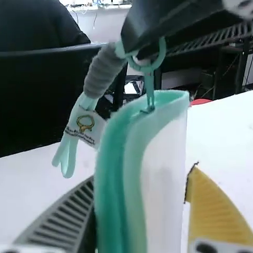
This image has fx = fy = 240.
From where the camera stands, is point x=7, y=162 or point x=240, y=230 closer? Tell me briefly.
Between point x=240, y=230 and point x=7, y=162, the nearer to the camera turns out to be point x=240, y=230.
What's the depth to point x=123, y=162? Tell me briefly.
Point x=123, y=162 appears at a camera distance of 0.096 metres.
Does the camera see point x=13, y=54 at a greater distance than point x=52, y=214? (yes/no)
yes
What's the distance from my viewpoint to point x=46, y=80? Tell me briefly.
Relative to the camera, point x=46, y=80 sits at a depth of 0.640 metres.
